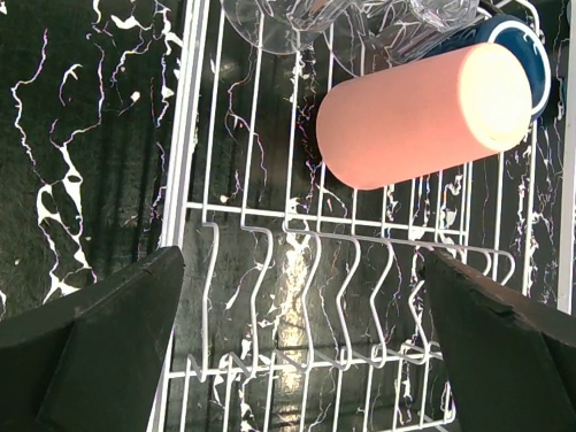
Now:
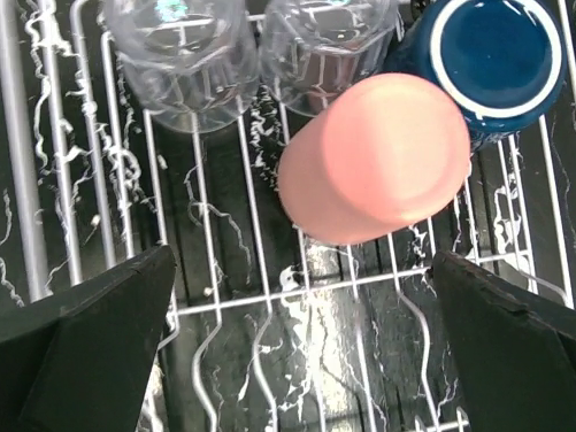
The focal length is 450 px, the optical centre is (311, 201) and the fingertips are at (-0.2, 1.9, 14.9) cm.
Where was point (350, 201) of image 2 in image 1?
[467, 121]
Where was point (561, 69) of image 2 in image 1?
[549, 94]
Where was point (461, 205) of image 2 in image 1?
[423, 188]
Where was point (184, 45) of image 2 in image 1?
out of view
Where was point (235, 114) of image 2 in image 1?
[294, 47]
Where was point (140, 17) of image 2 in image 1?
out of view
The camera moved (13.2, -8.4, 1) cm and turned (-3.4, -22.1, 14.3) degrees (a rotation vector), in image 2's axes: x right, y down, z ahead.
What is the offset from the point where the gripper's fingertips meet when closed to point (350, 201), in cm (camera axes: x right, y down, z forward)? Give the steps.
Match in image 1: (467, 121)
Lens distortion: small
With the camera's turn undone = (467, 121) rotated by (3.4, 22.1, -14.3) degrees = (669, -1)
Shift in x = 669 - 350 = 319 px
Pixels from centre = 669 - 311 = 358 px
Depth = (focal length × move right - pixels from centre × move ahead) / shift = (450 × 13.2 - 358 × 1) / 319 = (5940 - 358) / 319 = 5582 / 319 = 17.5 cm
Right of the camera = (x - centre x) × depth / focal length = (350 - 311) × 17.5 / 450 = 1.5 cm
Down from the camera = (y - centre y) × depth / focal length = (201 - 201) × 17.5 / 450 = 0.0 cm
Offset = (right, down, depth) - fingertips = (1.5, 0.0, 17.5) - (-0.2, 1.9, 14.9) = (1.7, -1.9, 2.6) cm
Would the fingertips close on that exact spot? no
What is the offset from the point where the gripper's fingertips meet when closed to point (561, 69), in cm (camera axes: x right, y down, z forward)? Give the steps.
Match in image 1: (549, 94)
Lens distortion: small
With the camera's turn undone = (549, 94) rotated by (3.4, 22.1, -14.3) degrees = (796, -83)
Shift in x = 796 - 561 = 235 px
Pixels from centre = 796 - 311 = 485 px
Depth = (focal length × move right - pixels from centre × move ahead) / shift = (450 × 13.2 - 485 × 1) / 235 = (5940 - 485) / 235 = 5455 / 235 = 23.2 cm
Right of the camera ≈ 13.1 cm
Down from the camera ≈ -6.9 cm
Offset = (right, down, depth) - fingertips = (13.1, -6.9, 23.2) - (-0.2, 1.9, 14.9) = (13.3, -8.8, 8.3) cm
Would the fingertips close on that exact spot? no
